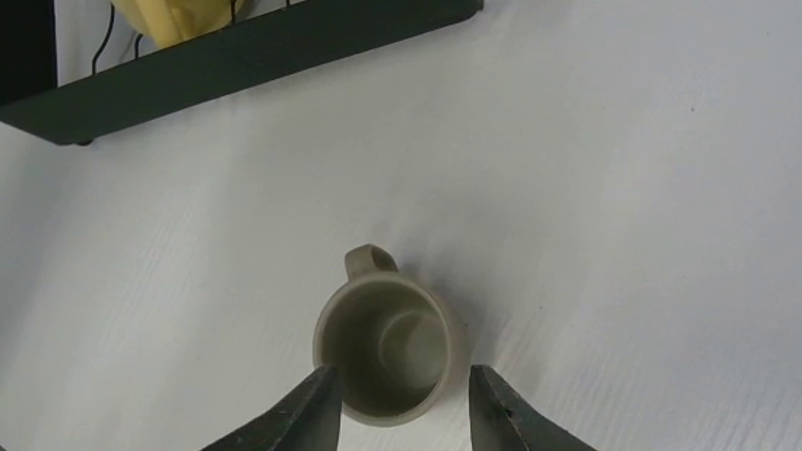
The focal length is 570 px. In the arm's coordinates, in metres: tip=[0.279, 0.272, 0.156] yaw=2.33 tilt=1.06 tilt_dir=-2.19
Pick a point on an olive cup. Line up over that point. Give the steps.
Olive cup: at (386, 349)
Where the gripper would land: (498, 381)
Gap right in the image ≈ -0.056 m
Gap up in the image ≈ 0.015 m
Image right, in the arm's axes = (cos(yaw), sin(yaw)) = (cos(2.33), sin(2.33)) = (-0.688, 0.725)
Image up, in the arm's axes = (-sin(yaw), cos(yaw)) = (-0.725, -0.688)
Move = gap right × image right + gap up × image up = -0.056 × (-0.688, 0.725) + 0.015 × (-0.725, -0.688) = (0.028, -0.051) m
Target = tip + move = (0.279, 0.272) + (0.028, -0.051) = (0.307, 0.221) m
Distance to move = √(0.028² + (-0.051)²) = 0.058 m
Already lined up (within 0.02 m)? 0.058 ≥ 0.02, so no
